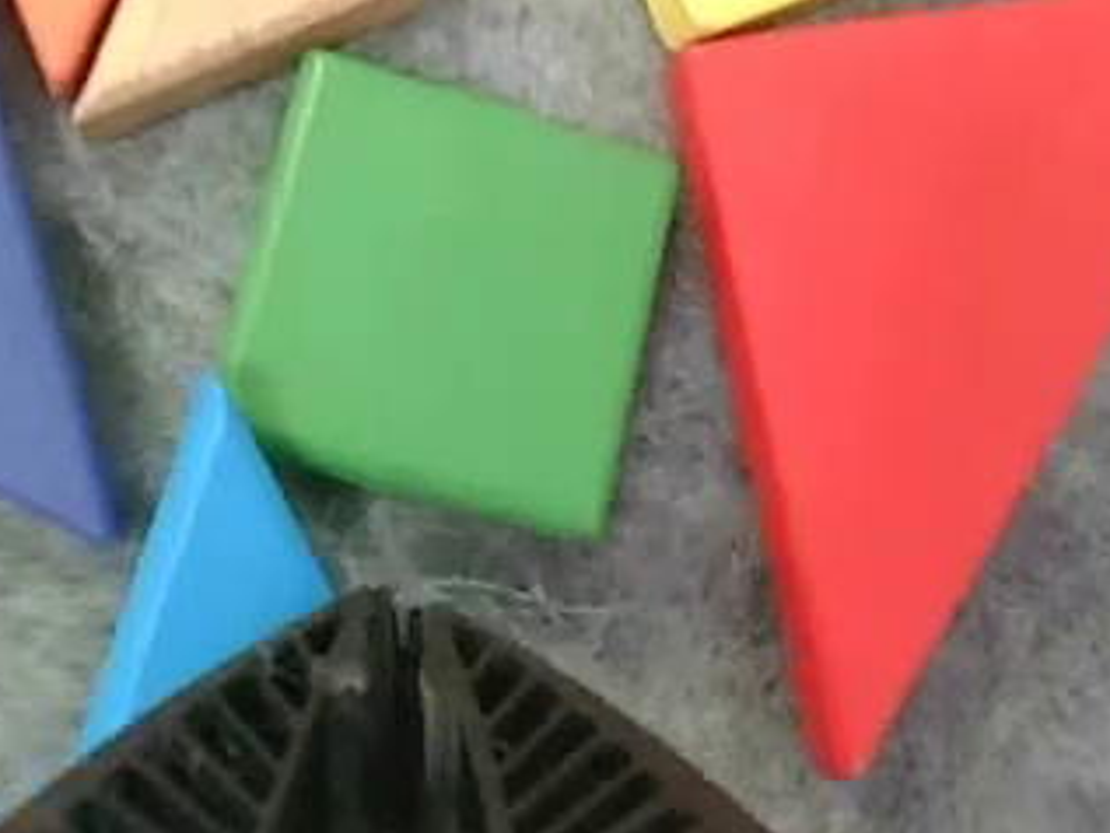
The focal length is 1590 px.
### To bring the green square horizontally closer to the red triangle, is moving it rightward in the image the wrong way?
No.

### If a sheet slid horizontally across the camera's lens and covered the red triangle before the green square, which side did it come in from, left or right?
Right.

